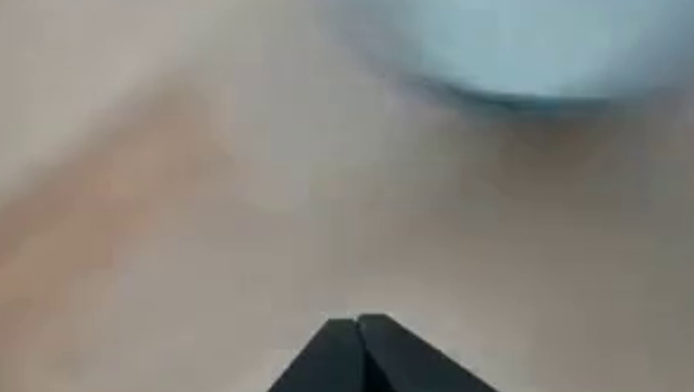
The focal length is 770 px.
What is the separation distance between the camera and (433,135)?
0.158 metres

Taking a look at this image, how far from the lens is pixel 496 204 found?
6.16 inches

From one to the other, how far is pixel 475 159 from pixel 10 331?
126 millimetres

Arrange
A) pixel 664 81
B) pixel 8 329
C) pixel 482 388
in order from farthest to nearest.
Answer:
1. pixel 8 329
2. pixel 664 81
3. pixel 482 388

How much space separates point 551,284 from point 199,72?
87mm

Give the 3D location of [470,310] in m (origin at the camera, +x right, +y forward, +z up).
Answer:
(0.025, 0.161, -0.024)

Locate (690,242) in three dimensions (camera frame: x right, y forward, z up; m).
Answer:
(0.064, 0.149, -0.009)

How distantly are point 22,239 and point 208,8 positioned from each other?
7.6cm

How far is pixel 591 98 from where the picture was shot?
0.147 meters

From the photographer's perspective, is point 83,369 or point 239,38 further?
point 83,369

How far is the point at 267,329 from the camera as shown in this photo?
17.3 cm

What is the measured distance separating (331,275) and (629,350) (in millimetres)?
61

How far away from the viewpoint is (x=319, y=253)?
0.167 meters

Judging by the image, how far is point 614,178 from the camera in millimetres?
151

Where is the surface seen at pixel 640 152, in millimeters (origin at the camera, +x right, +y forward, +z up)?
(55, 149, 8)

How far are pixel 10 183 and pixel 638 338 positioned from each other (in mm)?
147

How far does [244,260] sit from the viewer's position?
172mm

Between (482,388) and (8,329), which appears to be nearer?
(482,388)

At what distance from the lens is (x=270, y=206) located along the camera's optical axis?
0.552 ft

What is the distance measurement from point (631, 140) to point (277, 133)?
7.0cm

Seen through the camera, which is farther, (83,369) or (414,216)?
(83,369)

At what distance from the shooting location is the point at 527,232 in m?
0.156

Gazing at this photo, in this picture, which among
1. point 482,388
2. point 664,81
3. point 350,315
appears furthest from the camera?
point 350,315
